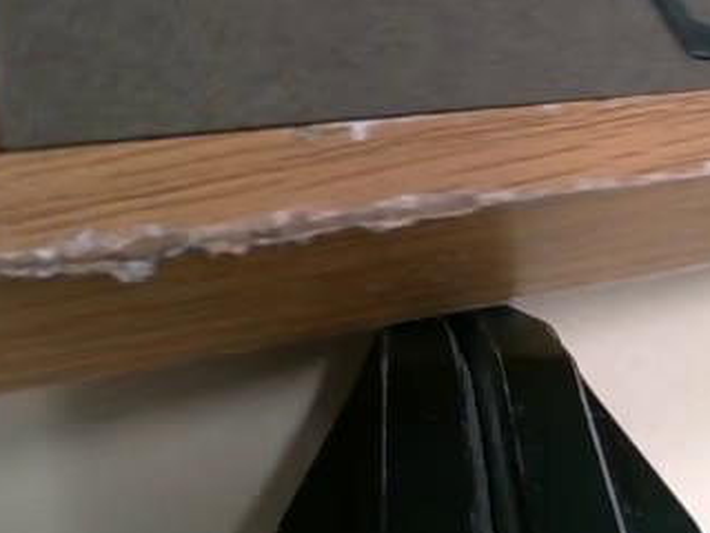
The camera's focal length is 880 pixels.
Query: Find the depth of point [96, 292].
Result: 6 centimetres
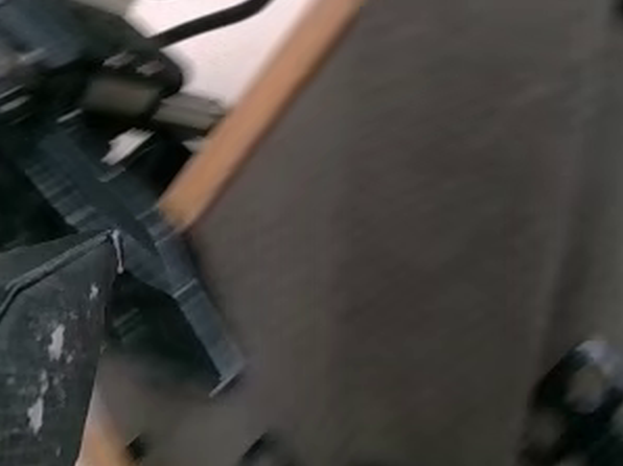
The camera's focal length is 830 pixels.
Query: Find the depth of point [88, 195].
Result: 17 centimetres
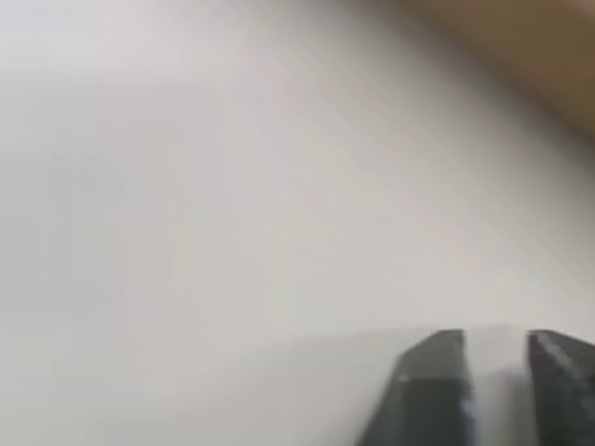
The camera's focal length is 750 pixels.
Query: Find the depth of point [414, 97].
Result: 13 centimetres
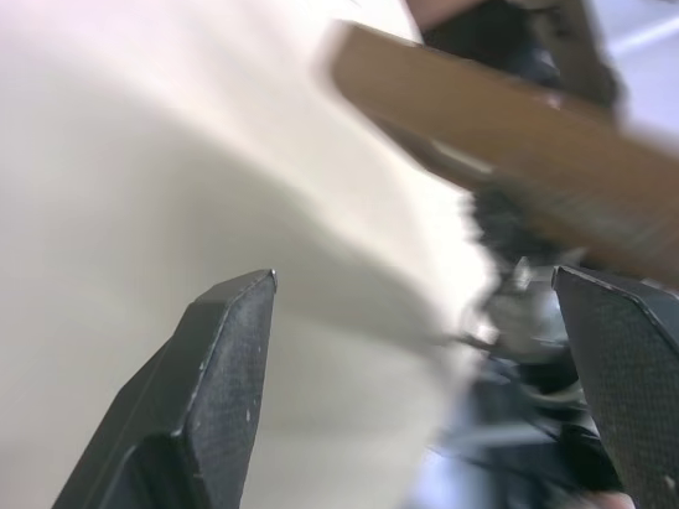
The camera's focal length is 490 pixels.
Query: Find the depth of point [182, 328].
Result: 7 centimetres
